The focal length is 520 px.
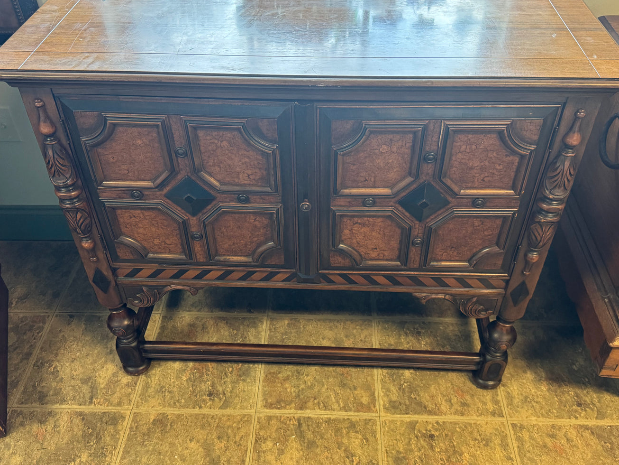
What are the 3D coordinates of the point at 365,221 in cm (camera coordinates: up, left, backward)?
(3, -14, -132)

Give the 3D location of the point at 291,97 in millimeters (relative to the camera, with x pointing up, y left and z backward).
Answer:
(287, 39, -1116)

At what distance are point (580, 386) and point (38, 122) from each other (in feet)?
5.73

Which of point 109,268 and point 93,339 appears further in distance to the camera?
point 93,339

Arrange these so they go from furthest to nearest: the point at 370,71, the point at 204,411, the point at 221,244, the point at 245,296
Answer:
the point at 245,296 → the point at 204,411 → the point at 221,244 → the point at 370,71

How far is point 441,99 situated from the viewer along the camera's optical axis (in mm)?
1105

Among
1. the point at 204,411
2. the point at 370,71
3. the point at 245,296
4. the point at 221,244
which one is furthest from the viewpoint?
the point at 245,296

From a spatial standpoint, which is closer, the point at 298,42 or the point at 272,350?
the point at 298,42

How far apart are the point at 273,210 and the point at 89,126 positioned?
0.46 metres

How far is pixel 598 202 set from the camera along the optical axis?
1606 mm

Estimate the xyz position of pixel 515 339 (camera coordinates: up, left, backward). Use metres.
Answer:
(-0.32, -0.62, -1.57)

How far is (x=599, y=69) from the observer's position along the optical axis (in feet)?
3.52

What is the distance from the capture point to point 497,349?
1584 mm

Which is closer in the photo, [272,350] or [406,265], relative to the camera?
[406,265]

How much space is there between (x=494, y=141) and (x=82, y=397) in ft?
4.79

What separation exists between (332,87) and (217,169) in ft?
1.14

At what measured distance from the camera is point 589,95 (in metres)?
1.09

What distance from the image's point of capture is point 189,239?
54.7 inches

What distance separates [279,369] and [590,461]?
3.17 ft

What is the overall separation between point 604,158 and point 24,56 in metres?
1.42

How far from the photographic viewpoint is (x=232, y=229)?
1366 mm

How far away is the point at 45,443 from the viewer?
157 cm

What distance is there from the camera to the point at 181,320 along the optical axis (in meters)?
1.94
